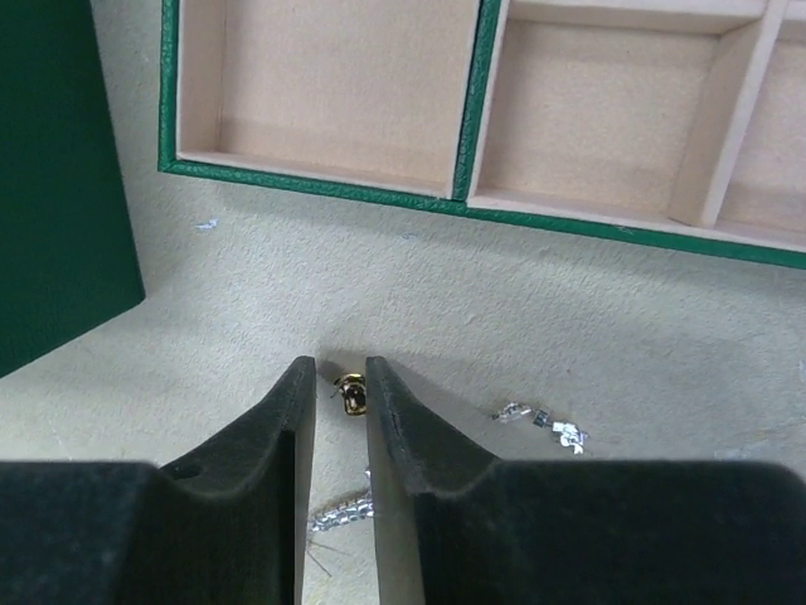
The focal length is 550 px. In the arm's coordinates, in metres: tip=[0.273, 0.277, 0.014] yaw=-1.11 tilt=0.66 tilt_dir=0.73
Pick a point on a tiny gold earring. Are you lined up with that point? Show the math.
Tiny gold earring: pixel (351, 395)
Spot straight below the gripper: (343, 360)
Gap right in the picture ~ 0.003 m
Gap up in the picture ~ -0.010 m
Picture right, in the arm's axes = (cos(yaw), sin(yaw)) = (cos(-1.11), sin(-1.11)) = (0.445, -0.896)
Picture up, in the arm's axes = (-sin(yaw), cos(yaw)) = (0.896, 0.445)
Move = gap right * picture right + gap up * picture up = 0.003 * (0.445, -0.896) + (-0.010) * (0.896, 0.445) = (-0.008, -0.007) m
Goal = tip + move = (0.273, 0.277) + (-0.008, -0.007) = (0.265, 0.270) m
Distance to move = sqrt((-0.008)**2 + (-0.007)**2) = 0.011 m
Lined up (within 0.02 m)? 0.011 < 0.02, so yes
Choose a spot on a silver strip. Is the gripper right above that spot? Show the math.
Silver strip: pixel (343, 511)
Spot straight below the gripper: (343, 360)
Gap right in the picture ~ 0.000 m
Gap up in the picture ~ -0.049 m
Picture right, in the arm's axes = (cos(yaw), sin(yaw)) = (cos(-1.11), sin(-1.11)) = (0.445, -0.896)
Picture up, in the arm's axes = (-sin(yaw), cos(yaw)) = (0.896, 0.445)
Move = gap right * picture right + gap up * picture up = 0.000 * (0.445, -0.896) + (-0.049) * (0.896, 0.445) = (-0.044, -0.022) m
Goal = tip + move = (0.273, 0.277) + (-0.044, -0.022) = (0.229, 0.255) m
Distance to move = sqrt((-0.044)**2 + (-0.022)**2) = 0.049 m
Lined up (within 0.02 m)? 0.049 >= 0.02, so no
